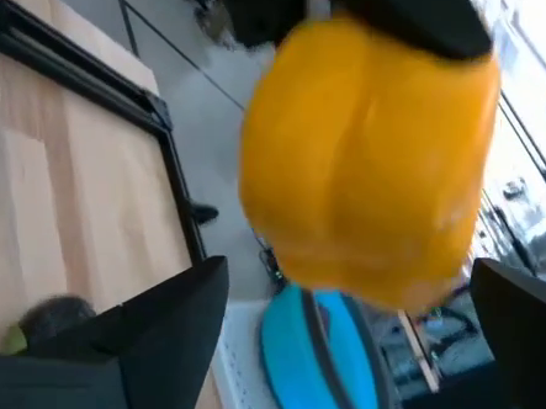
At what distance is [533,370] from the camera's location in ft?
0.249

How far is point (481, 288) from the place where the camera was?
0.097 meters

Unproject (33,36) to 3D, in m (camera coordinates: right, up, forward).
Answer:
(-0.285, 0.202, 0.513)

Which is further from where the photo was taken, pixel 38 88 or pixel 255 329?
pixel 38 88

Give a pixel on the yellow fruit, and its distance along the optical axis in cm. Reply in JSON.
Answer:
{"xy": [369, 166], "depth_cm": 9.4}

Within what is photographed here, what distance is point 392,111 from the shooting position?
95mm

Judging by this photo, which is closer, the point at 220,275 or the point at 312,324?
the point at 220,275

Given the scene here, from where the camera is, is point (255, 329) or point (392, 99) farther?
point (255, 329)

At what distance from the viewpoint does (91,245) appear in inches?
18.19

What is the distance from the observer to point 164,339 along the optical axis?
7.4 centimetres

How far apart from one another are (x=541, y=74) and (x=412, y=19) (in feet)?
14.321

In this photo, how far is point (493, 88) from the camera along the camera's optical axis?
0.094 metres

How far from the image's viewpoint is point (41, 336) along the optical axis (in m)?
0.314

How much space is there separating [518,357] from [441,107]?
5.9 centimetres

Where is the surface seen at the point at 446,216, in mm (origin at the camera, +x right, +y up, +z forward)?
(42, -3, 93)

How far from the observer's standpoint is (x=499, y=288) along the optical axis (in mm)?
87

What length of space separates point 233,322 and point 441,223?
31.0 cm

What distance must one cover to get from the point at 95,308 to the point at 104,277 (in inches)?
1.54
